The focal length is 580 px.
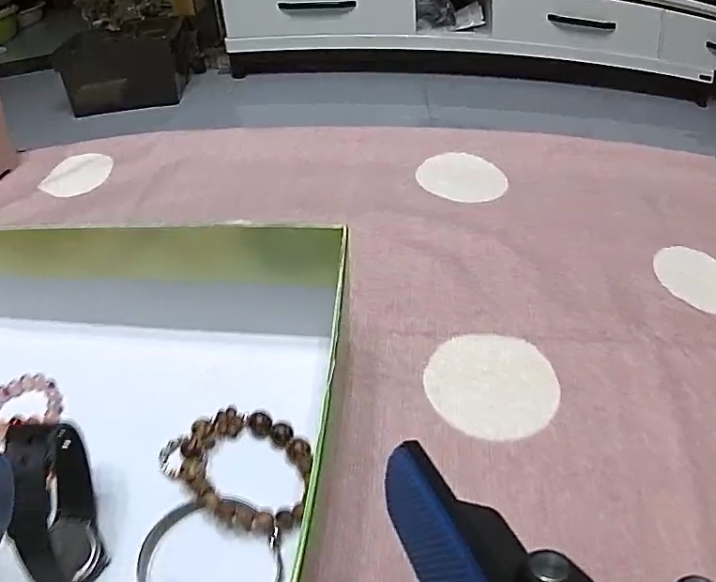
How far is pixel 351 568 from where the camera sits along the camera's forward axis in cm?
21.6

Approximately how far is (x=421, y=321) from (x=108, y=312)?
0.577ft

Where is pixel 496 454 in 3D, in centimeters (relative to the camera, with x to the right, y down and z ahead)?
(6.7, 7.4, 25.7)

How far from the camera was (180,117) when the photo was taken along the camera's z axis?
1567mm

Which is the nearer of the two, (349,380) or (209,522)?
(209,522)

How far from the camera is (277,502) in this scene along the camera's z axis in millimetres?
234

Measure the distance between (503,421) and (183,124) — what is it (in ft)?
4.84

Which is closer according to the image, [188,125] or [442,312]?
[442,312]

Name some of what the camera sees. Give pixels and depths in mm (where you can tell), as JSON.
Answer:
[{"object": "silver bangle", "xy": [211, 561]}, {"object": "black watch", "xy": [60, 507], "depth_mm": 185}]

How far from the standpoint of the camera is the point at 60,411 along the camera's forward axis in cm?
26.4

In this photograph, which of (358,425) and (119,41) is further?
(119,41)

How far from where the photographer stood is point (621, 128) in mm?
1530

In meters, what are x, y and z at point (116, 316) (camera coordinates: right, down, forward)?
(-0.134, 0.015, 0.304)

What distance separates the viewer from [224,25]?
1.65 metres

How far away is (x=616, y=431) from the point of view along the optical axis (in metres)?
0.27

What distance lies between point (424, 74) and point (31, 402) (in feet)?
5.65

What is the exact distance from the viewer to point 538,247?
0.38 meters

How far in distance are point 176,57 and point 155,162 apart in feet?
4.37
